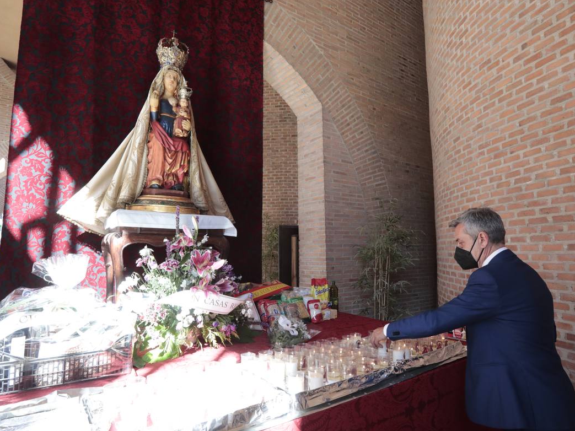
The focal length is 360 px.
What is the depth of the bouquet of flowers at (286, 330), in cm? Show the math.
Edges: (267, 331), (309, 331)
Physical size ~ 28.0 cm
Size in pixels = 309 - 267 = 42 px
Depth = focal length * physical size / size in pixels = 360 * 28.0 / 42 = 240.0 cm
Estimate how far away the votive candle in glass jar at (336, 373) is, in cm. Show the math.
Edges: (334, 359), (334, 383)
Physical size ~ 10.8 cm
Size in pixels = 383 - 359 = 24 px
Depth = focal length * physical size / size in pixels = 360 * 10.8 / 24 = 162.0 cm
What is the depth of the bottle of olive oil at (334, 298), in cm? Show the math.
Edges: (333, 281), (336, 316)
Physical size ~ 33.3 cm
Size in pixels = sqrt((336 - 333)**2 + (316 - 281)**2) = 35 px
Depth = focal length * physical size / size in pixels = 360 * 33.3 / 35 = 342.5 cm
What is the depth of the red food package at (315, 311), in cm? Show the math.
Edges: (312, 299), (317, 323)
Physical size ~ 20.9 cm
Size in pixels = sqrt((317 - 312)**2 + (323 - 299)**2) = 25 px
Depth = focal length * physical size / size in pixels = 360 * 20.9 / 25 = 301.0 cm
